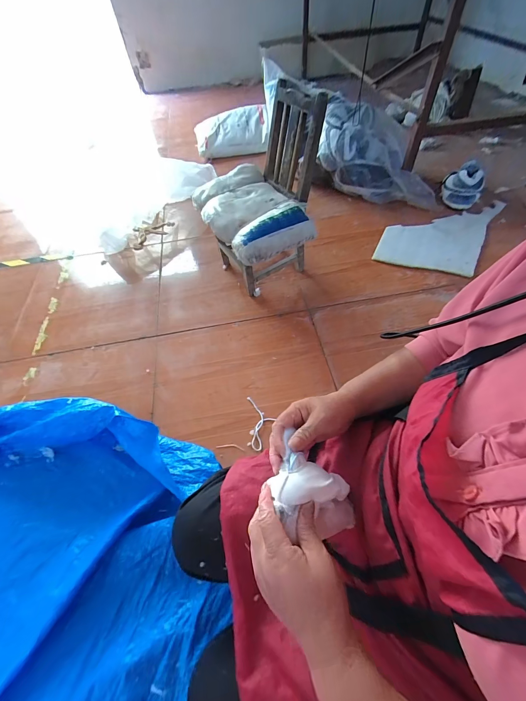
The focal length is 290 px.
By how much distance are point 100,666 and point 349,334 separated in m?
1.056

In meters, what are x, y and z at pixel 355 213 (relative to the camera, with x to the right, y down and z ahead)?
(0.451, -0.670, 1.423)

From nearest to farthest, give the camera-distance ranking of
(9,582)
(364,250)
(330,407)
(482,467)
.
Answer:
(482,467) → (330,407) → (9,582) → (364,250)

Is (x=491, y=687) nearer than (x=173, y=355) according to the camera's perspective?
Yes

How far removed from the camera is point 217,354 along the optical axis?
3.414ft

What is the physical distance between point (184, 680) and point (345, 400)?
0.660m

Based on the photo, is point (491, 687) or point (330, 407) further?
point (330, 407)

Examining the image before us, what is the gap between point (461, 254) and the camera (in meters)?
1.197

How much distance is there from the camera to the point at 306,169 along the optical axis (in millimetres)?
957

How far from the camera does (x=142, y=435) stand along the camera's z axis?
78.6 cm

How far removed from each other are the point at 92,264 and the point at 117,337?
0.571 m

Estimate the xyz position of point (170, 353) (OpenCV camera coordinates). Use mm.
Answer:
(-339, 10, 1062)

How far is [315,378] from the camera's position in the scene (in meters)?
0.963

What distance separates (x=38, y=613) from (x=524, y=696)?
91.1 cm

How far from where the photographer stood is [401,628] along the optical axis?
0.303 metres

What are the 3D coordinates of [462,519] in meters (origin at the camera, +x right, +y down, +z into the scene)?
(0.152, 0.129, 0.221)

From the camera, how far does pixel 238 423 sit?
89.3cm

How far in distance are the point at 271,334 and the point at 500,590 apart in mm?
926

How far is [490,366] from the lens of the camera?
0.244 metres

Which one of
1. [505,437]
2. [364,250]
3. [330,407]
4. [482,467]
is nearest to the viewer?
[505,437]

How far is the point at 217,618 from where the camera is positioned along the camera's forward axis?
0.632 meters

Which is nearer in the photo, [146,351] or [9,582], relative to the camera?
[9,582]

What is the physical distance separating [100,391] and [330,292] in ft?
2.992
